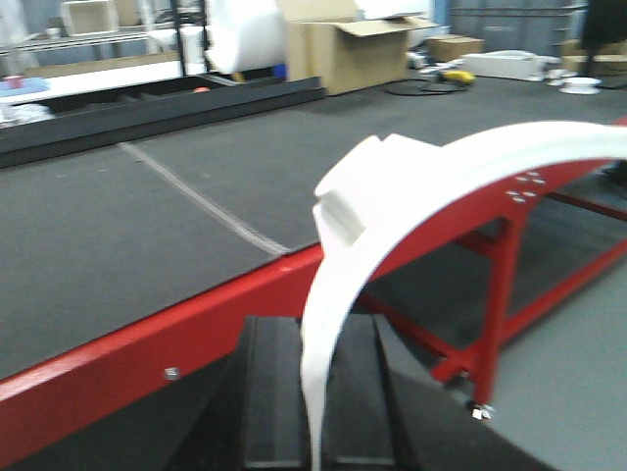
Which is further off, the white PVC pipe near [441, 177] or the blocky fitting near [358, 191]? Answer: the blocky fitting
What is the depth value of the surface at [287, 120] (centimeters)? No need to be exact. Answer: 169 centimeters
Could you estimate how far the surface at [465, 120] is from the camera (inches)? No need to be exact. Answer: 58 inches
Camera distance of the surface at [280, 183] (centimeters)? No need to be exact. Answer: 117 centimeters
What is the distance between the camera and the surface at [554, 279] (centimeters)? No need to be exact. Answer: 215 centimeters
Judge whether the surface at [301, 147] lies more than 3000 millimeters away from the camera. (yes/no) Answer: no
